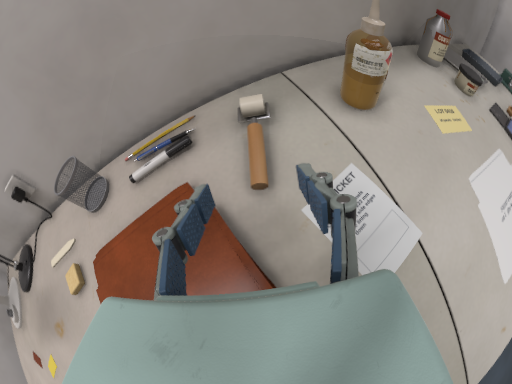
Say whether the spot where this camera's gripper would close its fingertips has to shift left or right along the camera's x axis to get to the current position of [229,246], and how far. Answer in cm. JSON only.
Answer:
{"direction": "left", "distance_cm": 2.9}

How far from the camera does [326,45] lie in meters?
0.367

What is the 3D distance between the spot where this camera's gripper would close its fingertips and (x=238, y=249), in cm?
8.9

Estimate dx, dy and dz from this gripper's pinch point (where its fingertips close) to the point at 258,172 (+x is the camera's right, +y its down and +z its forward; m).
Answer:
(0.005, -0.027, 0.088)

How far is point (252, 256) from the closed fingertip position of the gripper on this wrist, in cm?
10.5

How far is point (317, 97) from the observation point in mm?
330

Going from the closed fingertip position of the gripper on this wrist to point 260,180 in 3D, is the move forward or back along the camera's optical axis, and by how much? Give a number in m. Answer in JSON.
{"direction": "forward", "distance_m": 0.083}

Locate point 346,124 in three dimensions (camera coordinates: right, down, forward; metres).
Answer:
(0.150, -0.112, 0.295)

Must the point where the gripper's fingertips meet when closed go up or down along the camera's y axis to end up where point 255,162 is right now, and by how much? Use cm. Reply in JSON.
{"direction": "up", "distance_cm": 4.1}

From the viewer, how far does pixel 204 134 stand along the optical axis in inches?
13.29

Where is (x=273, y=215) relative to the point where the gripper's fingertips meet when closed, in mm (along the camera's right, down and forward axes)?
(25, 29, 86)

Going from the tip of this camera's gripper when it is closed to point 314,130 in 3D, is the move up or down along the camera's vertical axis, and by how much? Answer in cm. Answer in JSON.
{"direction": "up", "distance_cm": 10.0}

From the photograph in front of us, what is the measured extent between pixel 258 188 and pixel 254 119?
114 millimetres

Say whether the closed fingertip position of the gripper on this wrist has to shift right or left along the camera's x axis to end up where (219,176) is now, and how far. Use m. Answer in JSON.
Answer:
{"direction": "left", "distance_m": 0.053}

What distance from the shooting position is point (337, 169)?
0.874 feet

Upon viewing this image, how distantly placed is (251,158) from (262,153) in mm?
17

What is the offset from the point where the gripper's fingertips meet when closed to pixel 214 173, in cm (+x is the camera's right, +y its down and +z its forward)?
(-6.1, -3.0, 12.9)

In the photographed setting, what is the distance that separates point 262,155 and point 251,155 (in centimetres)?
1.5

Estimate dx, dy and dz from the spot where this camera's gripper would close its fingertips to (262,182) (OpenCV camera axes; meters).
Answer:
(0.010, -0.014, 0.083)

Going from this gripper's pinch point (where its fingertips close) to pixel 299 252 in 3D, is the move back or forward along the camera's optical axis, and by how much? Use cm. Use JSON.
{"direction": "forward", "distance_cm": 6.1}
